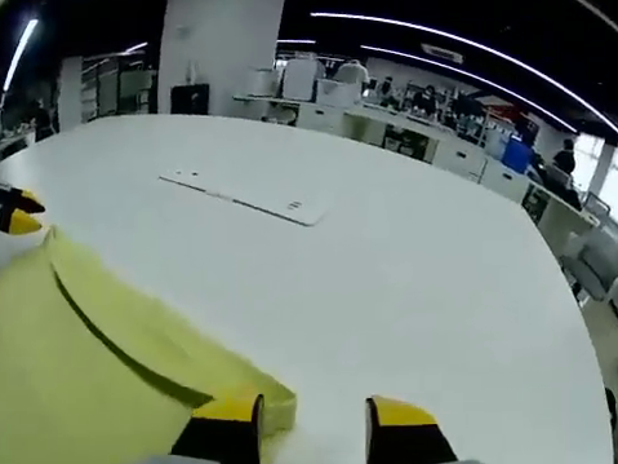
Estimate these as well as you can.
Of the pair the spot at (x=123, y=423) and the spot at (x=302, y=69), the one farther out is the spot at (x=302, y=69).
In camera coordinates, the spot at (x=229, y=361) has a depth of 0.155m.
Seen from the camera, the spot at (x=488, y=336) lies at a depth of 0.208m.
Comparing the spot at (x=266, y=78) with the spot at (x=247, y=138), the object at greater depth is the spot at (x=266, y=78).
From where the picture was taken, the spot at (x=408, y=207) is about 0.436m away.
In the real scene, the spot at (x=408, y=207) and the spot at (x=229, y=361) are separated by 0.377m, point to point.
